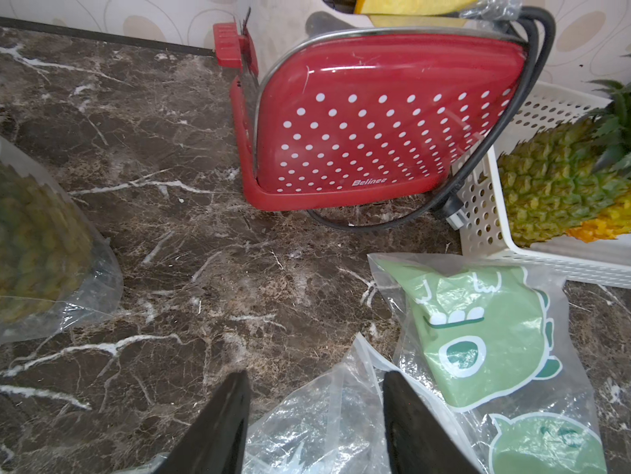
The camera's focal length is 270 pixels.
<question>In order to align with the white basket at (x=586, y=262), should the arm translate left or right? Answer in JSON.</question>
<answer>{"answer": "right"}</answer>
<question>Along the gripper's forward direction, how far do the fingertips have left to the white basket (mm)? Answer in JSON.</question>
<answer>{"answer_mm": 183}</answer>
